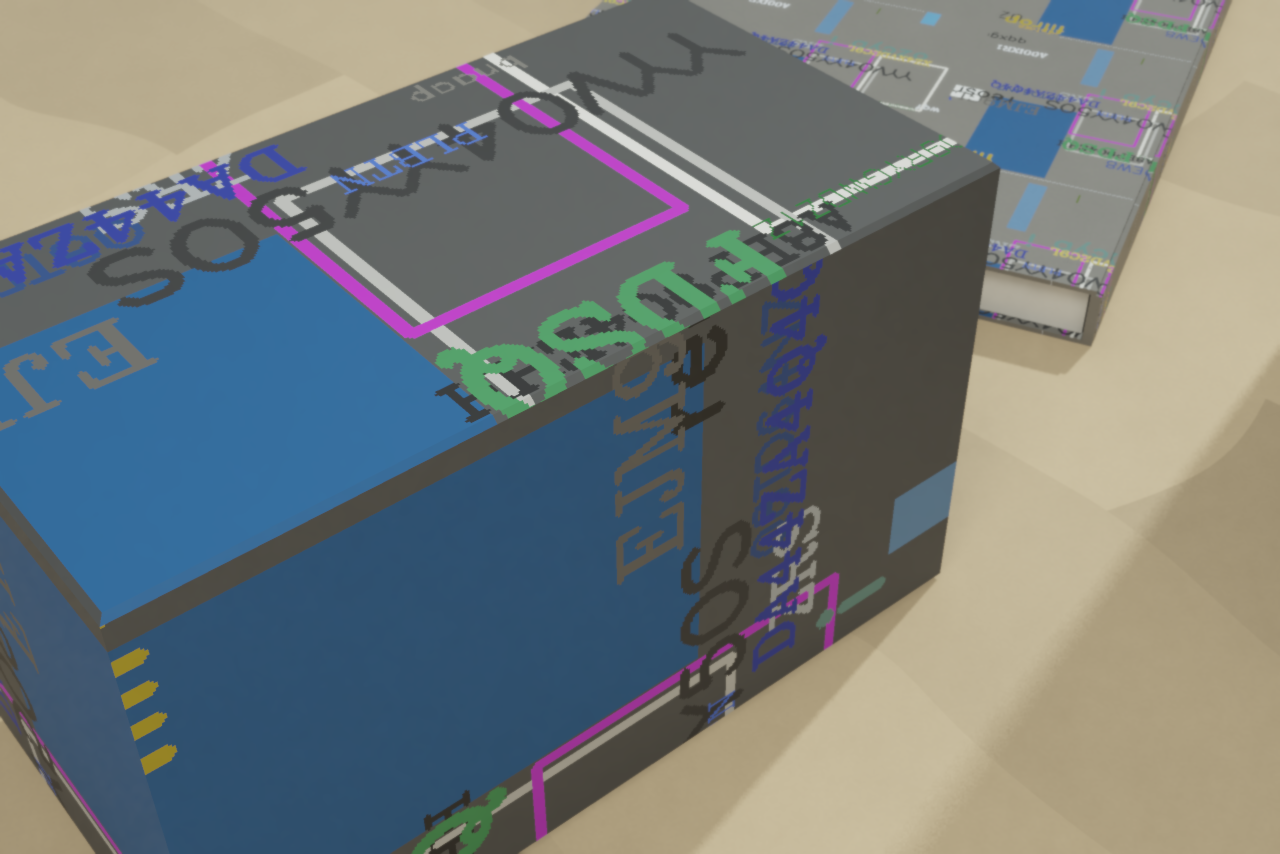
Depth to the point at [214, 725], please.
18.0 centimetres
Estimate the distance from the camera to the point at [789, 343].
21.3 centimetres
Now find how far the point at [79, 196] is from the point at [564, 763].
19.6 centimetres
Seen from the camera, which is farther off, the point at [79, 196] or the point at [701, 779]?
the point at [79, 196]
